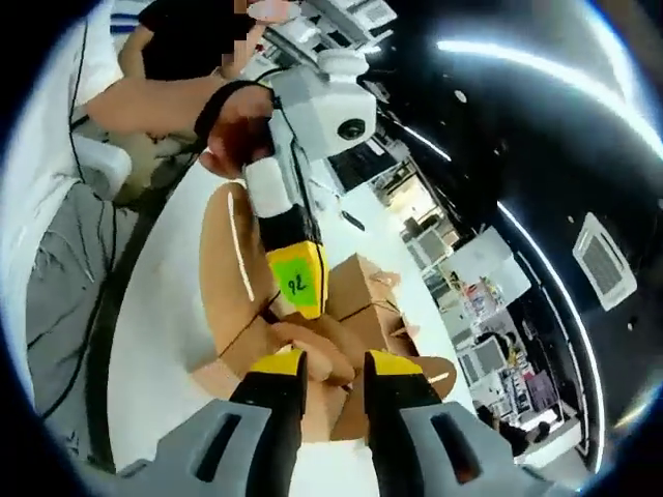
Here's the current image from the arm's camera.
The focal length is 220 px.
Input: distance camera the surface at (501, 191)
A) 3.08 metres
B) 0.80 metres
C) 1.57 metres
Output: A
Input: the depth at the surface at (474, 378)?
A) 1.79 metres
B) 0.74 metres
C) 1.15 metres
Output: A
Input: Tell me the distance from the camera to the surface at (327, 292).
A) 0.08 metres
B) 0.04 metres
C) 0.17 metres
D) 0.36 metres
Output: D
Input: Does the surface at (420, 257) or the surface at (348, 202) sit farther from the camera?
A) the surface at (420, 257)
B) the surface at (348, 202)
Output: A
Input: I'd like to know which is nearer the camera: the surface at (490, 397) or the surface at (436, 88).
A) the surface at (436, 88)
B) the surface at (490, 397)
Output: B
